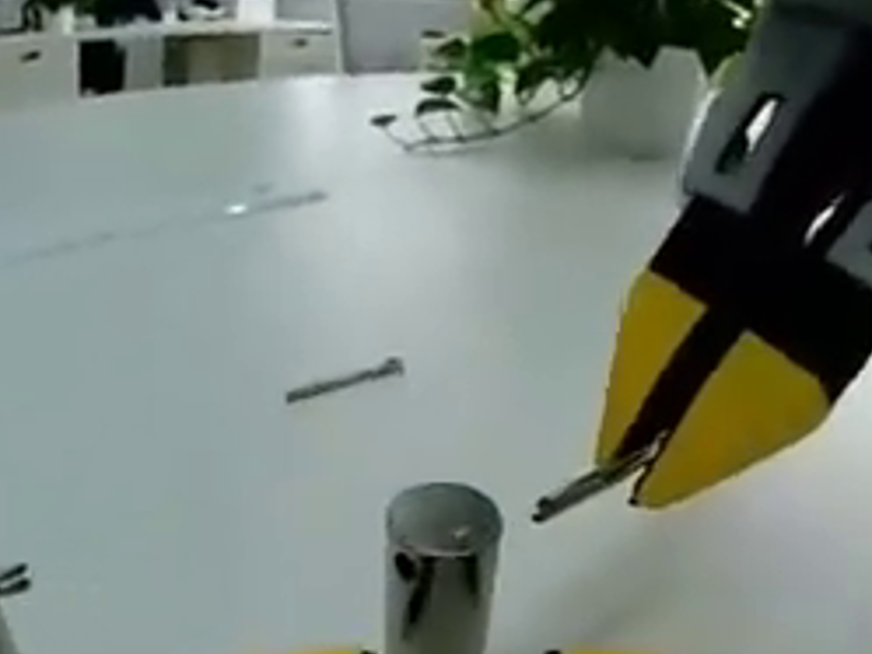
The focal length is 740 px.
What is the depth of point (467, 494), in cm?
12.6
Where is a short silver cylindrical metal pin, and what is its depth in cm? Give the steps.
Location: (443, 526)
Opposite edges: (386, 626), (488, 629)
Size in the image = sqrt((488 - 386)^2 + (629 - 626)^2) = 102 px
Physical size ≈ 1.8 cm
Distance = focal length * physical size / size in the image = 740 * 1.8 / 102 = 13.1 cm
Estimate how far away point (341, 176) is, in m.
0.576
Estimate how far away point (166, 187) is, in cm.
52.0
